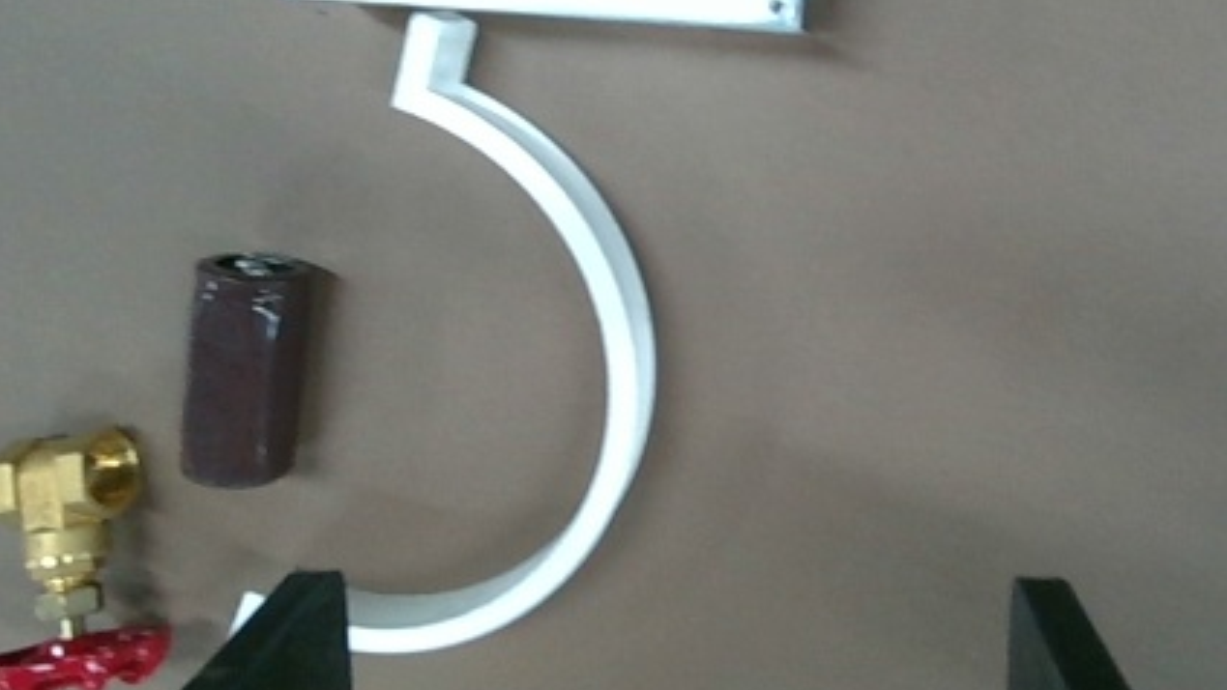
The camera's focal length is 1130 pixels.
Prompt: To grab the electrolytic capacitor near (256, 369) from the side while staying clear of the white curved strip near (630, 349), approach from its left or right side, camera's view?
Response: left

Prompt: Which way, rightward or leftward in the camera's view, must the red handle near (68, 668) be slid to knock into the white curved strip near (630, 349)?
Response: rightward

Prompt: An arrow in the image starts at the red handle near (68, 668) and ends at the electrolytic capacitor near (256, 369). Ignoring vertical movement, which way does it point, left or right?
Response: right

